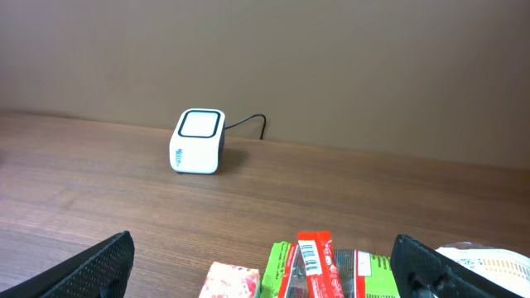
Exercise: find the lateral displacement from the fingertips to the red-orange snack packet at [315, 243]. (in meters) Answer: It's 0.051 meters right.
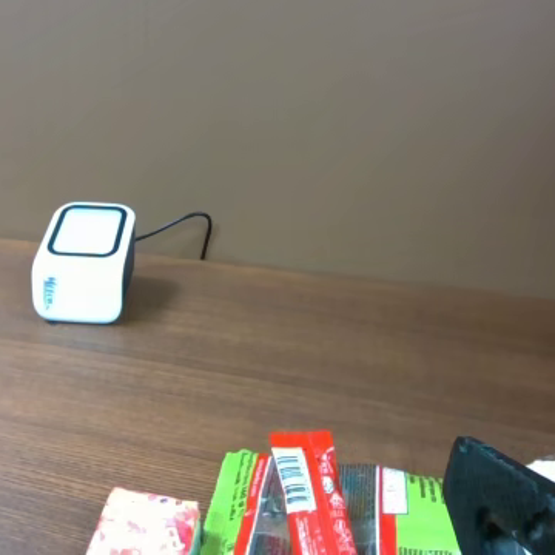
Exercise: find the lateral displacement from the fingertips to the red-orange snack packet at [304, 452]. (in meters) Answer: It's 0.051 meters right.
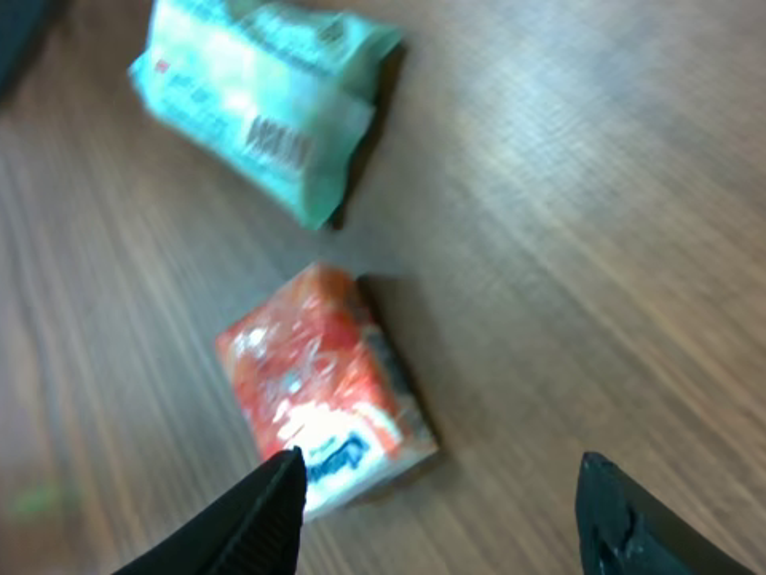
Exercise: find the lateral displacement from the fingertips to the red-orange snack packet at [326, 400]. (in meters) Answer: It's 0.036 meters left.
